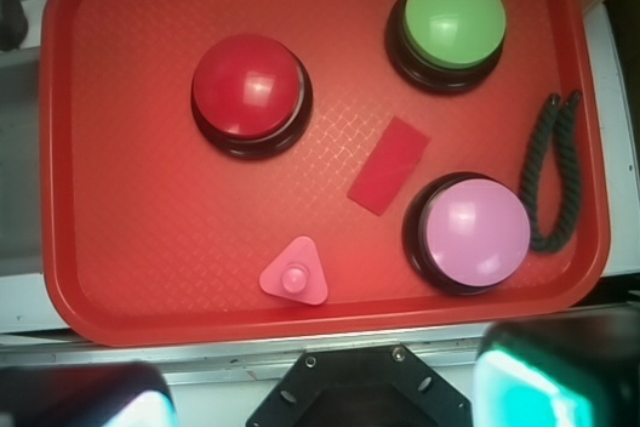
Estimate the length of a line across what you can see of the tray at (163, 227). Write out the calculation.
Physical size ~ 39.6 cm
Opposite edges: (41, 148), (598, 130)
Apparent size = sqrt((598 - 41)**2 + (148 - 130)**2) = 557 px
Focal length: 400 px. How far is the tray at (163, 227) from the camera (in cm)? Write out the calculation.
Depth = focal length * physical size / apparent size = 400 * 39.6 / 557 = 28.4 cm
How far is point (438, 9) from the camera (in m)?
0.26
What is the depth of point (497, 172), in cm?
28.7
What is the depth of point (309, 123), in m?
0.28
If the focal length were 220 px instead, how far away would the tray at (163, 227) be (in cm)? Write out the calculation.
Depth = focal length * physical size / apparent size = 220 * 39.6 / 557 = 15.6 cm
